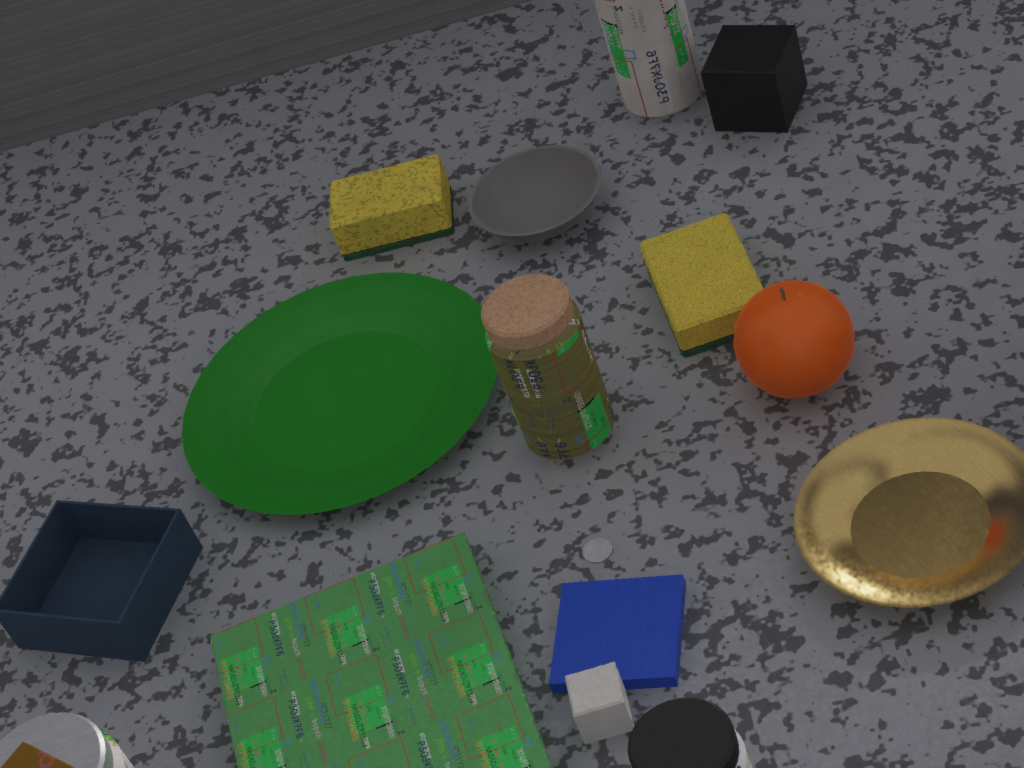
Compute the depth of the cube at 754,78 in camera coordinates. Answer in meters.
Maybe 1.45 meters.
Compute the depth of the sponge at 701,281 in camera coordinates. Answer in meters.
Maybe 1.34 meters.
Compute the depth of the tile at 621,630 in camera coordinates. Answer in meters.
Maybe 1.17 meters.
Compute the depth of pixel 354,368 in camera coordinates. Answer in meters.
Maybe 1.42 meters.
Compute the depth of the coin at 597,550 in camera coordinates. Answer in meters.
Maybe 1.23 meters.
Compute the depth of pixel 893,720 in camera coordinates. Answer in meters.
Maybe 1.09 meters.
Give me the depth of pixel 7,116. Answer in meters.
1.74 meters, roughly.
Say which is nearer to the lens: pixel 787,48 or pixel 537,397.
Pixel 537,397 is closer.
